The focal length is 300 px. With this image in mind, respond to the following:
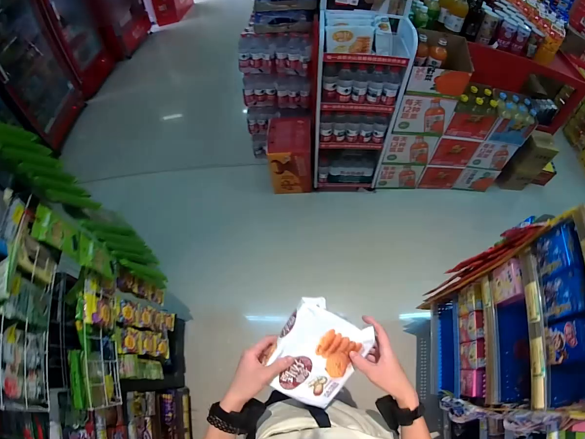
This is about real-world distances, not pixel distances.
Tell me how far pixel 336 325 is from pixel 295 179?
134.3cm

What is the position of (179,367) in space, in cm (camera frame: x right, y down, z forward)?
(-62.6, 74.9, 136.9)

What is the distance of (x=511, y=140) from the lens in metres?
1.366

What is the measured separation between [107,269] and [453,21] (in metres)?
1.617

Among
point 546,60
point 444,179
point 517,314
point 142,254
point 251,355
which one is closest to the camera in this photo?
point 251,355

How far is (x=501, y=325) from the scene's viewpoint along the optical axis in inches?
25.59

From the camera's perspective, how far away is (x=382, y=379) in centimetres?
43.1

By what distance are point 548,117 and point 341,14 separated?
5.101 ft

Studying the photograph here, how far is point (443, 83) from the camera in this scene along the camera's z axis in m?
1.064

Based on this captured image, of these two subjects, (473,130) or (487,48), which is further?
(473,130)

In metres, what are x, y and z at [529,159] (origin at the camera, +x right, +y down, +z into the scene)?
(1.553, -0.447, 1.522)

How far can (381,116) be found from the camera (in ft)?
4.227

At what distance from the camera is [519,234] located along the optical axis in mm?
511

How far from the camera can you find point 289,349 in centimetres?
45.2

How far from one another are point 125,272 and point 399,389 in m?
0.855

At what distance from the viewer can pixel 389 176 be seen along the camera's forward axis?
1.691m

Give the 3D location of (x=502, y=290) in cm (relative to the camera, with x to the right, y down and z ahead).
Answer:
(53.6, 17.7, 62.0)

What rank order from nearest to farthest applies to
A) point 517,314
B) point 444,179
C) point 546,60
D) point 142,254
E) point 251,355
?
point 251,355, point 517,314, point 142,254, point 546,60, point 444,179

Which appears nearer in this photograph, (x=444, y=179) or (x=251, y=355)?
(x=251, y=355)

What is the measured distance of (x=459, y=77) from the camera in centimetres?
103.3

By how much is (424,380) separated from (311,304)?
4.114ft

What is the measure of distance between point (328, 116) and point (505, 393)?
1.299 m

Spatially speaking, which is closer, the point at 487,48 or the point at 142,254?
the point at 142,254
